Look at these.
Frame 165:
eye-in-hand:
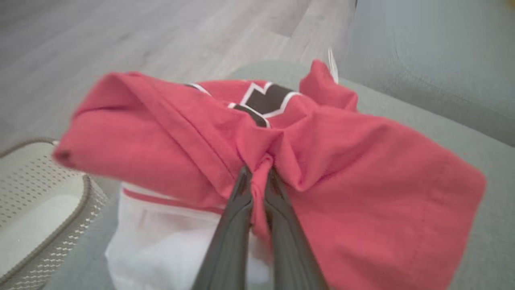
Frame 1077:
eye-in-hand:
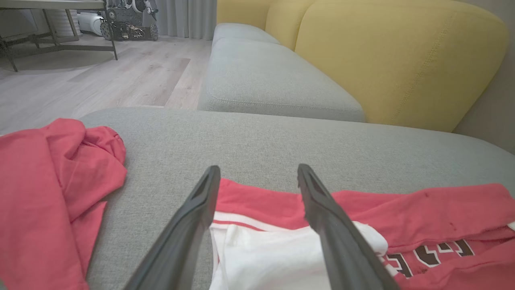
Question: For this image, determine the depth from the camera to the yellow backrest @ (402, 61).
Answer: 586 millimetres

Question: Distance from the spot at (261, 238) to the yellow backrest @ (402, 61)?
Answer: 706 millimetres

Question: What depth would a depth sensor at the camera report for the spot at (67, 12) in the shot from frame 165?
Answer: 903 millimetres

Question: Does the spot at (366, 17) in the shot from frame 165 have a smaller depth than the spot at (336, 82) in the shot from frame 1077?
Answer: yes

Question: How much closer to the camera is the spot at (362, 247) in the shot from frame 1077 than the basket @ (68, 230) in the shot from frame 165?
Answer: 302 millimetres

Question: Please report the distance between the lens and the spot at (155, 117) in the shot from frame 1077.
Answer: 372 millimetres

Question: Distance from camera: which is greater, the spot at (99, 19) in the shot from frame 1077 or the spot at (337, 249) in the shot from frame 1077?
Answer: the spot at (99, 19) in the shot from frame 1077

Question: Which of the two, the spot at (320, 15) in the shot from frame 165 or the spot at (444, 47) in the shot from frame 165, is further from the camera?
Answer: the spot at (320, 15) in the shot from frame 165

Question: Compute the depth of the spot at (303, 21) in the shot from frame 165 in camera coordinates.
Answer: 1062 millimetres

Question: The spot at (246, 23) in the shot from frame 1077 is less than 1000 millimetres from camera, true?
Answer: no

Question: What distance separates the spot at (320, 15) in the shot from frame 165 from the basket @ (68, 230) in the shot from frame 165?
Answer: 1420 millimetres

